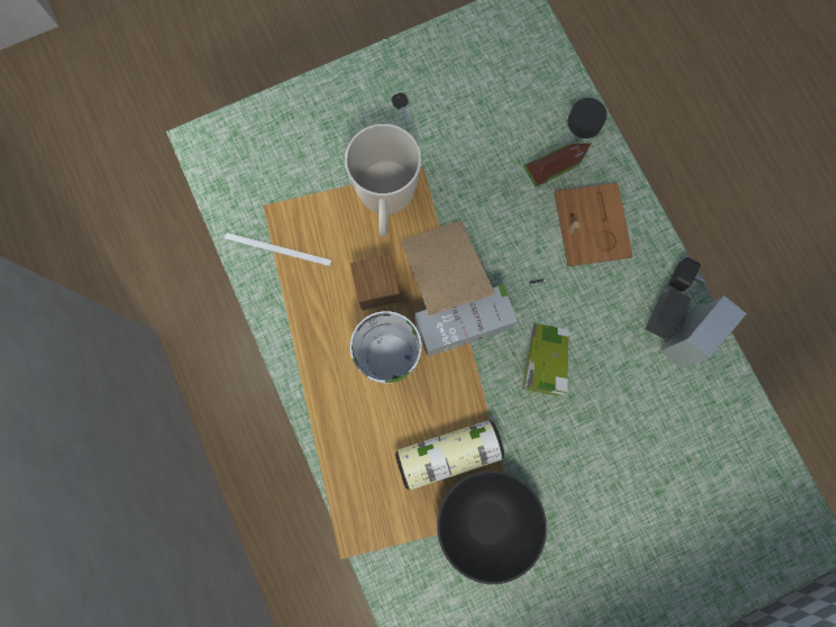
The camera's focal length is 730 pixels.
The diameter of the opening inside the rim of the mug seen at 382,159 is 0.09 m.
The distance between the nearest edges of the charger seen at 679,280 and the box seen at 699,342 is 0.02 m.
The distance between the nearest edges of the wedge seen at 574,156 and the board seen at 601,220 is 0.02 m.
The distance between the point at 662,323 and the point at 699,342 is 0.07 m.
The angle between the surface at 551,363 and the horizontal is 36°.
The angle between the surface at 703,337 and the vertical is 90°.
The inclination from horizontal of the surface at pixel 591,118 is 0°.
